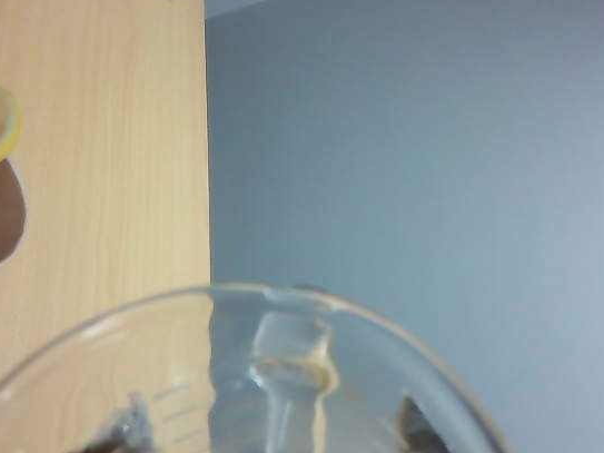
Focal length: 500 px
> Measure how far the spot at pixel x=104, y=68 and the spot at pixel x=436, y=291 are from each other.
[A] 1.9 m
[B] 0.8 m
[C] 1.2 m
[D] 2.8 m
[C]
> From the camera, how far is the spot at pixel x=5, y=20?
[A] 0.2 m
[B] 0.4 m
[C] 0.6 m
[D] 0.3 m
[B]
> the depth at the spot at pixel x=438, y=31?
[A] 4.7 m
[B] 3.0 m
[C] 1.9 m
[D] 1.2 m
[C]
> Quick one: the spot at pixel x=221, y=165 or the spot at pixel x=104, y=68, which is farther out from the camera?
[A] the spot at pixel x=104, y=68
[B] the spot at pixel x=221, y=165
[B]
